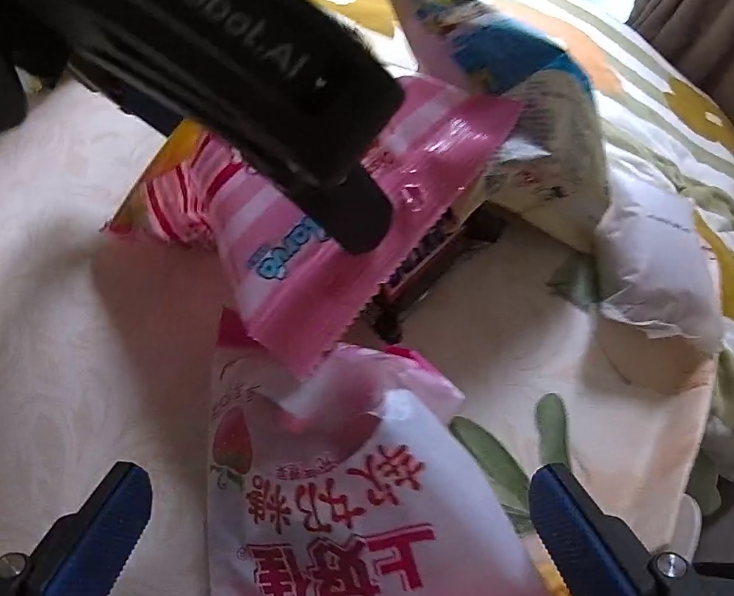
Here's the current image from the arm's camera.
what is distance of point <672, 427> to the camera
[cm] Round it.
About 15 centimeters

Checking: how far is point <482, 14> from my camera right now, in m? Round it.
About 0.14 meters

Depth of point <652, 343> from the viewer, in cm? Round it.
About 18 centimeters

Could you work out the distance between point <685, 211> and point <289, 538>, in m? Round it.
About 0.23 meters

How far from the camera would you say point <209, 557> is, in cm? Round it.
About 11 centimeters

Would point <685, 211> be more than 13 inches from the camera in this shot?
No

